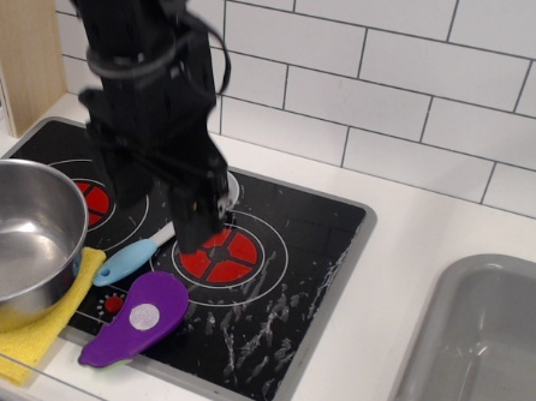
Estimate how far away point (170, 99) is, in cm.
33.7
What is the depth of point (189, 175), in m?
0.34
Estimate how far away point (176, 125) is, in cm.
34.9
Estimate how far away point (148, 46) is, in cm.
31.0
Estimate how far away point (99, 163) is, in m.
0.39
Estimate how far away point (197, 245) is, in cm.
37.1
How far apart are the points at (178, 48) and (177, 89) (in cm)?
1.9
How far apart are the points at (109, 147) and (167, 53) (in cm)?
7.9
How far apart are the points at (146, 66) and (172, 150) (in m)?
0.04
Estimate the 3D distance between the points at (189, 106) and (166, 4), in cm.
5.9
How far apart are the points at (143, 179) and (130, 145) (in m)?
0.06
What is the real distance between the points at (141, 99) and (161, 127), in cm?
2.2
